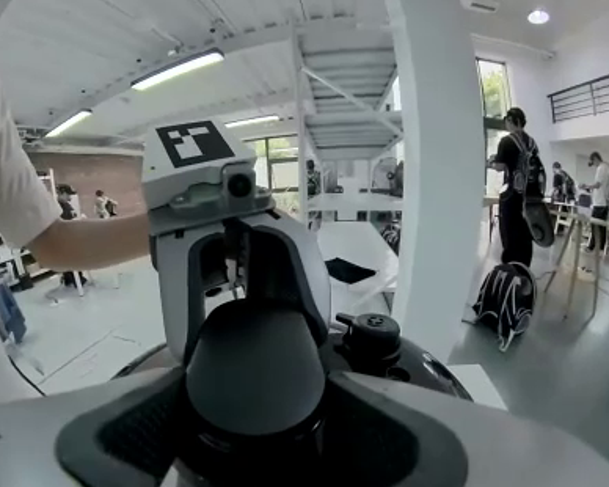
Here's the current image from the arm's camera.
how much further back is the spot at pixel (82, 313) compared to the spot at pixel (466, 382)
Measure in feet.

~4.7 feet

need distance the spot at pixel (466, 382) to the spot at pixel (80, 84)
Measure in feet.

~14.3 feet

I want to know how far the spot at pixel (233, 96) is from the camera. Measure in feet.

~12.5 feet

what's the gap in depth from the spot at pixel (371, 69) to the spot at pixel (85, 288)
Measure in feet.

~3.7 feet

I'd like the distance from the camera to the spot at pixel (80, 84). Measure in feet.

~6.5 feet

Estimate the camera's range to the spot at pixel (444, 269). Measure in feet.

~2.8 feet

